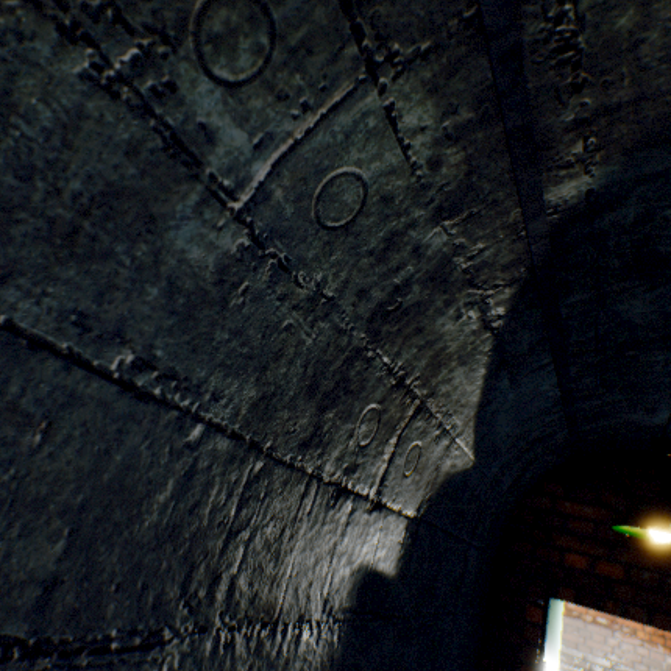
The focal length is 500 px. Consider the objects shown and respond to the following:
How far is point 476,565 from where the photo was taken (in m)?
2.76

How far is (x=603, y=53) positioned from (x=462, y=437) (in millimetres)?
1409

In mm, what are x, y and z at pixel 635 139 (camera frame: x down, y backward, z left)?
(-409, -1060, -626)

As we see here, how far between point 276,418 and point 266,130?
55 cm

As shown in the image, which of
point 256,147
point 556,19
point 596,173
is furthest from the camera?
point 596,173

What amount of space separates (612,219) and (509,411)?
106 centimetres

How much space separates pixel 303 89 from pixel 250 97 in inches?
3.5

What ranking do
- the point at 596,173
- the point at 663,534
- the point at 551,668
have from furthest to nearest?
the point at 551,668, the point at 663,534, the point at 596,173

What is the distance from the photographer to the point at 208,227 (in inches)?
29.8

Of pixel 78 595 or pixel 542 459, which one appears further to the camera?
pixel 542 459

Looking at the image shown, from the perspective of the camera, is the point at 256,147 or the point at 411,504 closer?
the point at 256,147

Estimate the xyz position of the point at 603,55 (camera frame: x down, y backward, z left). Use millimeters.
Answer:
(-492, -890, -469)

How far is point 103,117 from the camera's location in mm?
592

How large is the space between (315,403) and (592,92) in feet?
2.71

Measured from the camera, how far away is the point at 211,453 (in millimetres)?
881

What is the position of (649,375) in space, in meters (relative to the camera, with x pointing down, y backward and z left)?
(0.17, -2.11, -1.30)

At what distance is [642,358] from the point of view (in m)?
1.97

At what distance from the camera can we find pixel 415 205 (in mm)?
1047

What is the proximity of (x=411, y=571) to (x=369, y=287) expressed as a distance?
1238mm

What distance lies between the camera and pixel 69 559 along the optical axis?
67cm

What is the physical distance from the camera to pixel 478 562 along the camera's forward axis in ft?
9.14

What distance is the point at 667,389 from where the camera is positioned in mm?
2213

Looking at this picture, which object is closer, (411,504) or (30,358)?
(30,358)
